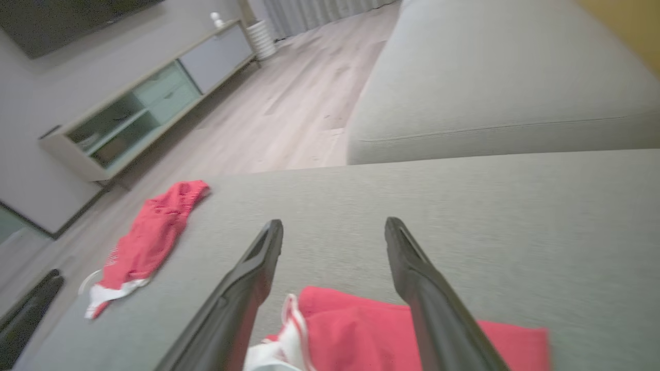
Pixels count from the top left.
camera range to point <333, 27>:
2.91 meters
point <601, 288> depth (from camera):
0.19 meters
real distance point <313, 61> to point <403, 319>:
2.48 meters
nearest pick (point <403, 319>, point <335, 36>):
point <403, 319>
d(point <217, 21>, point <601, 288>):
3.29 meters
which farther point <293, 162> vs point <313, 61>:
point <313, 61>
